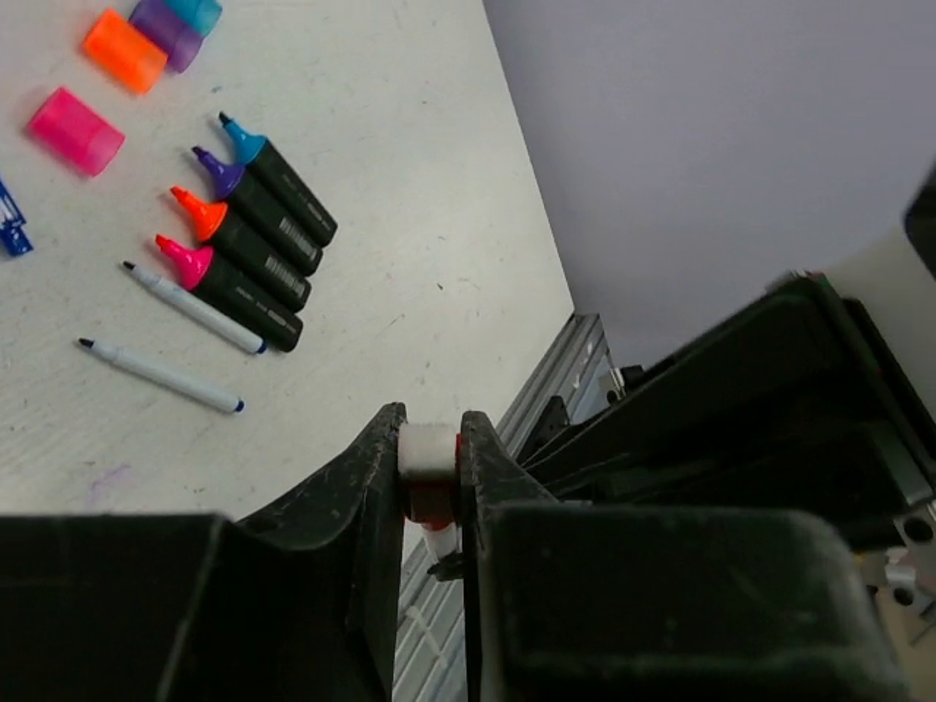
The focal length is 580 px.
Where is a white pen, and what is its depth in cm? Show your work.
Position in the image: (119, 357)
Opposite edges: (79, 340), (244, 409)
Apparent size = sqrt((244 - 79)^2 + (409 - 340)^2) = 179 px
True size: about 8.9 cm
Distance from the camera = focal length * true size / apparent size = 580 * 8.9 / 179 = 28.8 cm
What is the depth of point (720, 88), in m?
0.612
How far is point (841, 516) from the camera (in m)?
0.130
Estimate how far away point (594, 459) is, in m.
0.162
